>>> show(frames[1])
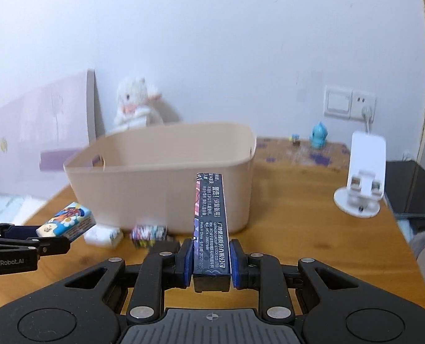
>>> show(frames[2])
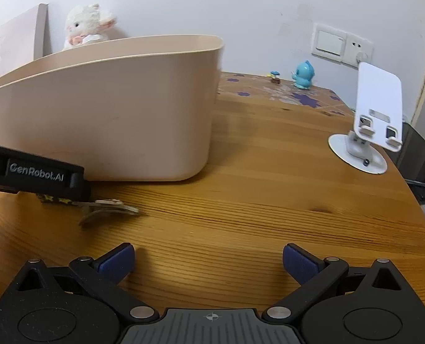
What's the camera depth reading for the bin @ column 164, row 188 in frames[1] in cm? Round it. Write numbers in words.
twenty-seven centimetres
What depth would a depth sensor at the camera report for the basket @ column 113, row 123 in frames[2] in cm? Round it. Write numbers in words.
fifteen centimetres
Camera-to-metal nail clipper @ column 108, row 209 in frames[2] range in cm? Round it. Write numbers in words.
seventeen centimetres
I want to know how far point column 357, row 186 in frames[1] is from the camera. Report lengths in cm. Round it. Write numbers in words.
thirty-one centimetres
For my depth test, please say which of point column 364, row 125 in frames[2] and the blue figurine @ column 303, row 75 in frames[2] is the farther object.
the blue figurine @ column 303, row 75 in frames[2]
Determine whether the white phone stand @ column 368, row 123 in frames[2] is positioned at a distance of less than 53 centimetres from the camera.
yep
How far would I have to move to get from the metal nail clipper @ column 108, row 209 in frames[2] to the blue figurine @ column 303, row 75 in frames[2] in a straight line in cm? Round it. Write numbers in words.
forty-nine centimetres
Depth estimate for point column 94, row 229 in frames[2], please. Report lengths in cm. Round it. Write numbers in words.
sixteen centimetres
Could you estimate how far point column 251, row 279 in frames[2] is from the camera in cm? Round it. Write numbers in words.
fourteen centimetres
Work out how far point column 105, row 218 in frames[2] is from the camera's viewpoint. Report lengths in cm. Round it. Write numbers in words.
seventeen centimetres
